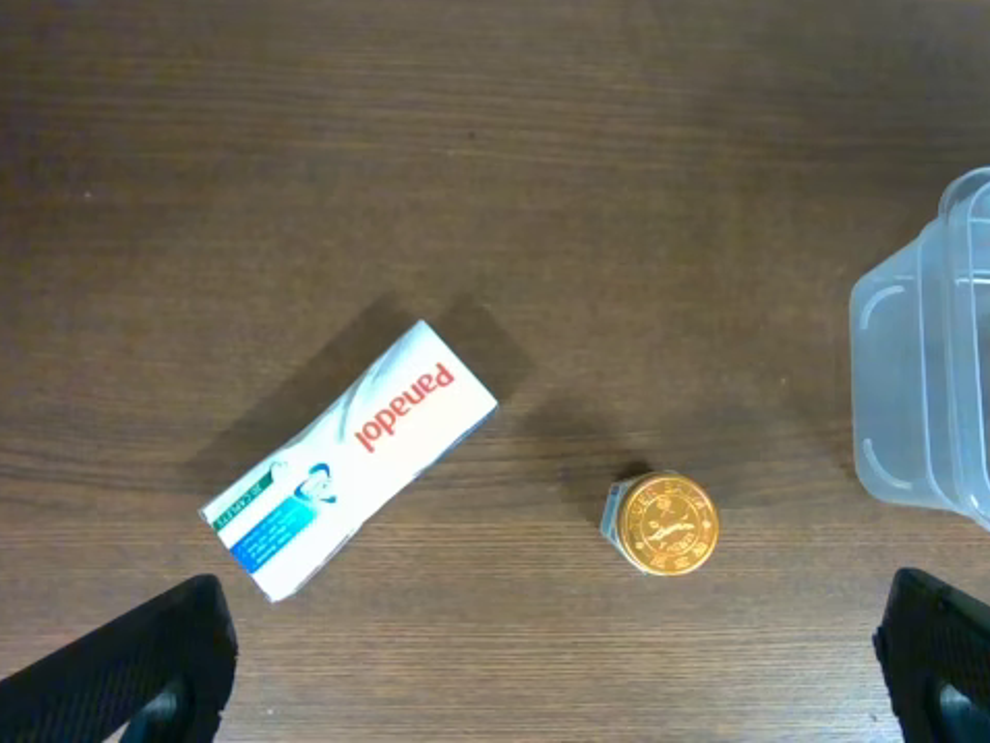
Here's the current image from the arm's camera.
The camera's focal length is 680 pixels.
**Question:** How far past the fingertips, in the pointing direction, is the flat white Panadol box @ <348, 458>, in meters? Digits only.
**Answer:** 0.161

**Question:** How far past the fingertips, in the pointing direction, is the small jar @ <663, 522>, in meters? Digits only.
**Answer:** 0.139

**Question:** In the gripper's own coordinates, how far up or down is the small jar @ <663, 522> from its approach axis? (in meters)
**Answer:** down by 0.095

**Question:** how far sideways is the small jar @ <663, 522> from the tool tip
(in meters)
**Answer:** right by 0.039

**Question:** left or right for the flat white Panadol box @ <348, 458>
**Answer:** left

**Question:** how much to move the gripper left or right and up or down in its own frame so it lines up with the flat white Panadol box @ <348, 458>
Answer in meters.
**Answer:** left by 0.088, down by 0.081

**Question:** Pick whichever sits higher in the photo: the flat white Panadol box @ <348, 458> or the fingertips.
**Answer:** the flat white Panadol box @ <348, 458>

